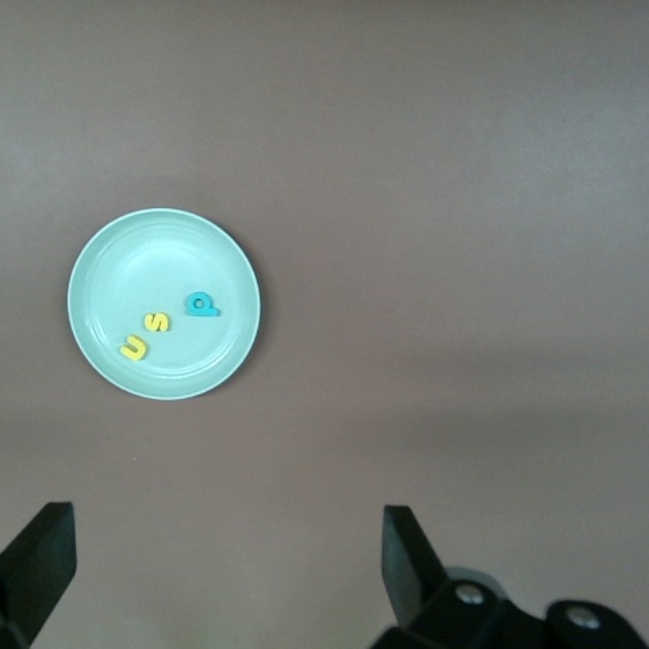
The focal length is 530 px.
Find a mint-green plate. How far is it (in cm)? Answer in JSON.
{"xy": [158, 256], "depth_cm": 54.8}
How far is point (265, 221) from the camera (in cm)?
54.8
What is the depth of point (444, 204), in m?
0.54
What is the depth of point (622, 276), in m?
0.55
